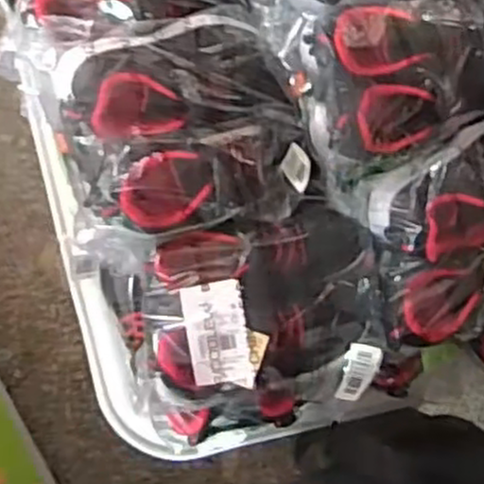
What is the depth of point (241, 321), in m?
0.596
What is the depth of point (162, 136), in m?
0.583
